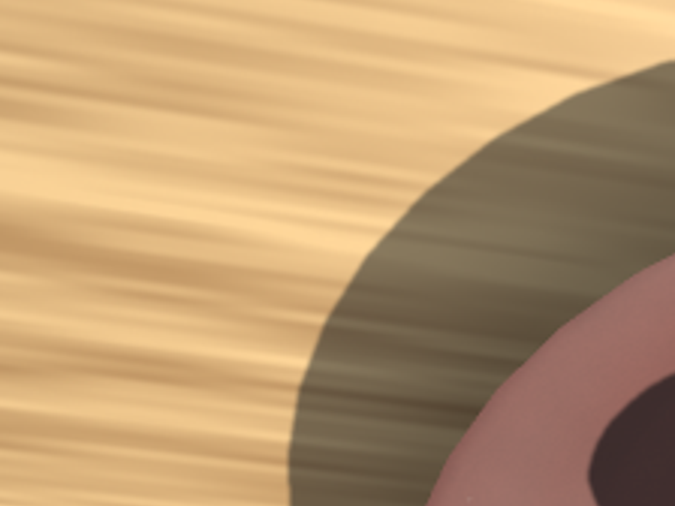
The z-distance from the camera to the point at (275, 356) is 183 mm.
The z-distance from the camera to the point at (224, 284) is 177 mm.
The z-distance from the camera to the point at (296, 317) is 180 mm.
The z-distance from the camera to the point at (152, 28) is 157 mm.
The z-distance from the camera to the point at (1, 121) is 164 mm.
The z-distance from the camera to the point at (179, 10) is 156 mm.
